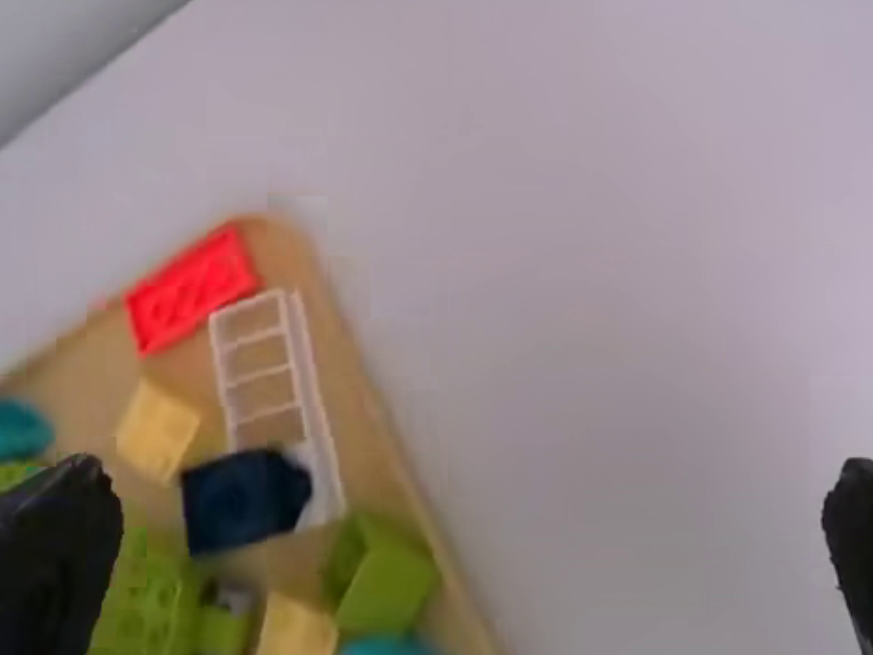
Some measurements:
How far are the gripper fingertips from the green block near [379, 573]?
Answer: 7.7 inches
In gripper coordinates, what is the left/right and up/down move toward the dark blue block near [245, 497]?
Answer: 3.1 inches left, 5.1 inches down
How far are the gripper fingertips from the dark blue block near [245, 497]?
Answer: 7.8 inches
